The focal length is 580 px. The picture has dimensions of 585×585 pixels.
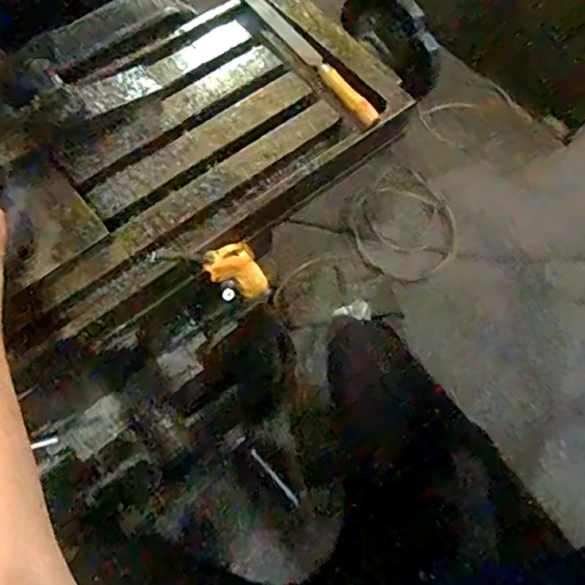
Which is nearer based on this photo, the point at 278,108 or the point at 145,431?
the point at 278,108

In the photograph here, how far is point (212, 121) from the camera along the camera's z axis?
567 millimetres

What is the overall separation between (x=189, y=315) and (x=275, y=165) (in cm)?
20.7

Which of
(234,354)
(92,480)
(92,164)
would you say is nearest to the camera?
(92,164)

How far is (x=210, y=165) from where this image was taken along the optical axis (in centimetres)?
54.3

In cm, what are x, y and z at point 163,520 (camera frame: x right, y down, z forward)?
(-13.3, 22.8, 62.5)

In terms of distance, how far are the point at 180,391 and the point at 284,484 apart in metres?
0.155

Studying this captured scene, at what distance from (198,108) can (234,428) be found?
0.356m

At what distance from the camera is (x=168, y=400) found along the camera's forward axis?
65.5cm

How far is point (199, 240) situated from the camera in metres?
0.532

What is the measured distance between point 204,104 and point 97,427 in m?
0.350

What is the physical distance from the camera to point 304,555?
662 mm

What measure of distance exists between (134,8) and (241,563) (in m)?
0.599

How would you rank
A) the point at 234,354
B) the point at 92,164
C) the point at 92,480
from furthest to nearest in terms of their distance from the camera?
the point at 234,354, the point at 92,480, the point at 92,164

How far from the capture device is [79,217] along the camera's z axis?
0.493m

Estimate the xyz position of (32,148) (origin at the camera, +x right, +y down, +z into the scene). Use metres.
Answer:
(-0.232, -0.128, 0.499)

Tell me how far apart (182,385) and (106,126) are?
0.294m

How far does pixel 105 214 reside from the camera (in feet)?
1.686

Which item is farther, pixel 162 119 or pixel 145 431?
pixel 145 431

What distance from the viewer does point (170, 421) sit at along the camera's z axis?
25.67 inches

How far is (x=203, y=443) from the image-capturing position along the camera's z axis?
2.177ft

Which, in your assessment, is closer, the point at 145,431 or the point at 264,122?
the point at 264,122

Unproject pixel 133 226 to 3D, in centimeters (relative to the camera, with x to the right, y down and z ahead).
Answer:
(-14.1, -5.9, 50.7)
